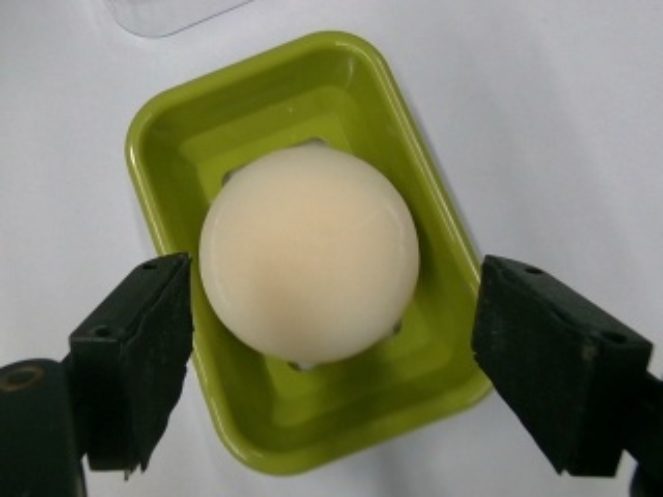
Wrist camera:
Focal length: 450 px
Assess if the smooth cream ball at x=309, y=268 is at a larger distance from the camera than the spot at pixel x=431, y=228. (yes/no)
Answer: no
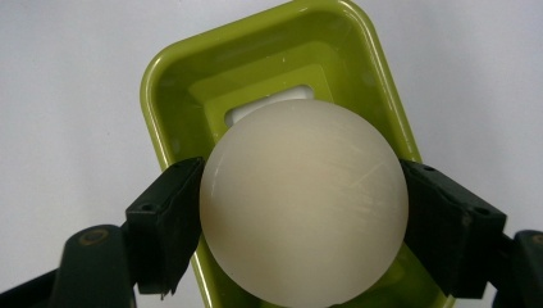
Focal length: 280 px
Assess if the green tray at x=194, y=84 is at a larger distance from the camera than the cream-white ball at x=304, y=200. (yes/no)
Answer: yes
